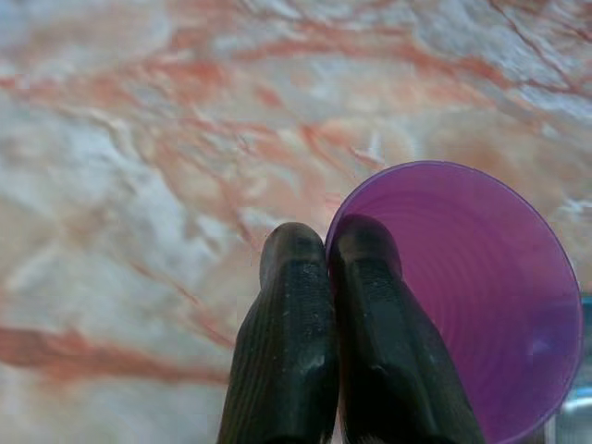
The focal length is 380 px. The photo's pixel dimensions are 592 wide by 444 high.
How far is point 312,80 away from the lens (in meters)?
0.321

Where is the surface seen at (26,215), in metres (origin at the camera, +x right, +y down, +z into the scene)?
(-0.148, -0.003, 0.199)

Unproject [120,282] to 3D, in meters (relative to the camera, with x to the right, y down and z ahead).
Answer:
(-0.092, 0.031, 0.190)

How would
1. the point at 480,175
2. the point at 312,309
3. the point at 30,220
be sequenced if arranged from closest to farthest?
1. the point at 312,309
2. the point at 480,175
3. the point at 30,220

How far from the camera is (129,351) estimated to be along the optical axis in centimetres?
17.3

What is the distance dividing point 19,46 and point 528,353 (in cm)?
35.4

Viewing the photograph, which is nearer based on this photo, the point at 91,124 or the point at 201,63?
the point at 91,124

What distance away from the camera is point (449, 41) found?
16.51 inches

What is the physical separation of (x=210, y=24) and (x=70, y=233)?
0.233 meters

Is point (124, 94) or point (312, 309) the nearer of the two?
point (312, 309)

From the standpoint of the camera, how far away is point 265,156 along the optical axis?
0.260 metres

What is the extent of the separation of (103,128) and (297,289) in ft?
0.759

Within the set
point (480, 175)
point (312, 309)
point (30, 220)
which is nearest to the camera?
point (312, 309)

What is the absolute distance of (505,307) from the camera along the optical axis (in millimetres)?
117

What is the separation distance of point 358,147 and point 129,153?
0.529 feet

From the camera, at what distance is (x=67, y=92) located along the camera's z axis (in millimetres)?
254

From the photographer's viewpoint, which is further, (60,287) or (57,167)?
(57,167)

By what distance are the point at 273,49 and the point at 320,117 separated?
0.296 feet

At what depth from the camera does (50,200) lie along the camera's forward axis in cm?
20.7

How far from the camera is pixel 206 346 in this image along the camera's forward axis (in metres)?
0.182

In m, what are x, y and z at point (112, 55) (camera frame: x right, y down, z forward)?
(-0.146, -0.129, 0.286)

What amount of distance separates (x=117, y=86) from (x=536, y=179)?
1.110 ft

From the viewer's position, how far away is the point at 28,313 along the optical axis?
0.567 ft
